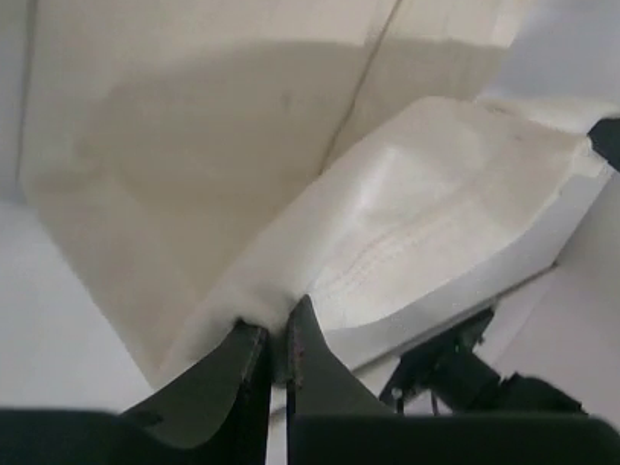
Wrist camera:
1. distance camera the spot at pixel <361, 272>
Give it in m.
0.182
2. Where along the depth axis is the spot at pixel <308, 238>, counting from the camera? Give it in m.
0.158
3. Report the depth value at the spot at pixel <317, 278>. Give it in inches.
6.1
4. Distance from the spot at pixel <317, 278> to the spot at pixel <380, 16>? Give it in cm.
13.7
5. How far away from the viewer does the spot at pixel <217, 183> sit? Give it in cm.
23.5
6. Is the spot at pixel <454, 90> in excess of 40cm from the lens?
no
